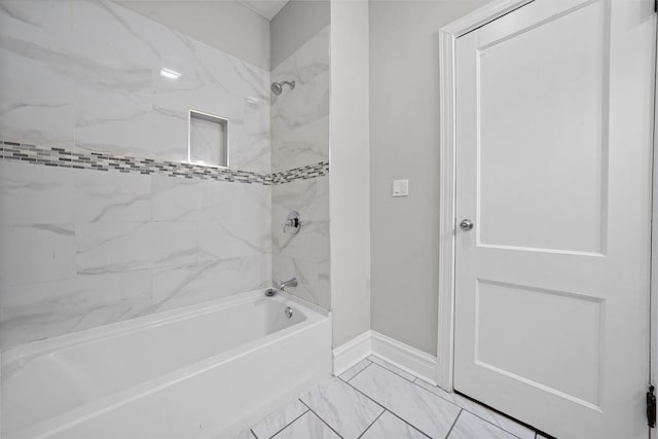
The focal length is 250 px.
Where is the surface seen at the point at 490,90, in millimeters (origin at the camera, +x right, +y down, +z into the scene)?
(779, -618, 1208)

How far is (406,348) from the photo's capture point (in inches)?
61.1

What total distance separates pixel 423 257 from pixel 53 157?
1.97 m

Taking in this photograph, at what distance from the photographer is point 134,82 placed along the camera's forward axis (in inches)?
55.9

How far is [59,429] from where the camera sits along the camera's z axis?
0.72 meters

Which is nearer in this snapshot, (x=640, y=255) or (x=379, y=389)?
(x=640, y=255)

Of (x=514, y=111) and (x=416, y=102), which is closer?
(x=514, y=111)

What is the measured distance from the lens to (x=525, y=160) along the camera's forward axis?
3.66ft

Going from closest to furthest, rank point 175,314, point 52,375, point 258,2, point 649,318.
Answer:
point 649,318
point 52,375
point 175,314
point 258,2

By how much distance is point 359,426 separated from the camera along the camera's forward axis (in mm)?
1125

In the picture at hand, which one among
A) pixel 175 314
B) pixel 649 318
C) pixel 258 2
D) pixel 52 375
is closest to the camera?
pixel 649 318

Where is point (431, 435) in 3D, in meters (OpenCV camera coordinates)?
(0.44, 0.92, 1.07)

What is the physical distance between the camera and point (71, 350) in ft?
3.82

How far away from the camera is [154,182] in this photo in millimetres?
1480

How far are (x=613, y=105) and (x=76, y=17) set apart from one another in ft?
7.98

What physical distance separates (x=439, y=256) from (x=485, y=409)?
0.75 m

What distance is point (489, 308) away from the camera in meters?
1.23

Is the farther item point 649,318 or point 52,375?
point 52,375

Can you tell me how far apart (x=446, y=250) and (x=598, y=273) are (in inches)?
22.0

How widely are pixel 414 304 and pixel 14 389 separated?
1.84 m

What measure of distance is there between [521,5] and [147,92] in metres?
1.95

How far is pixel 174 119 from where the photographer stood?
5.10ft

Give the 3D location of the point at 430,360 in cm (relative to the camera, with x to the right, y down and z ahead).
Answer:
(58, 80, 143)
